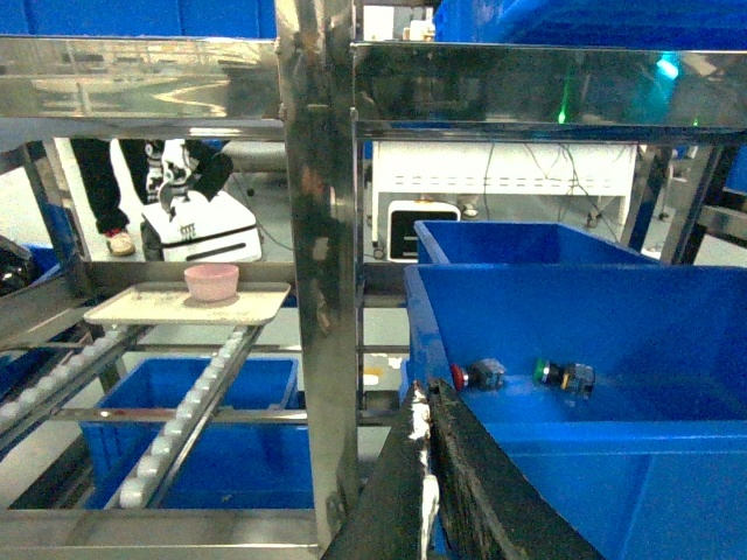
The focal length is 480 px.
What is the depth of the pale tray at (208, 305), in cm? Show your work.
Real size: about 36.1 cm
Endpoints: (100, 305), (280, 305)
Apparent size = 280 - 100 = 180 px
Depth = focal length * real size / apparent size = 480 * 36.1 / 180 = 96.3 cm
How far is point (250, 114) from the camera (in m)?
0.242
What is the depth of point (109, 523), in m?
0.449
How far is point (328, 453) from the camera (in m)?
0.367
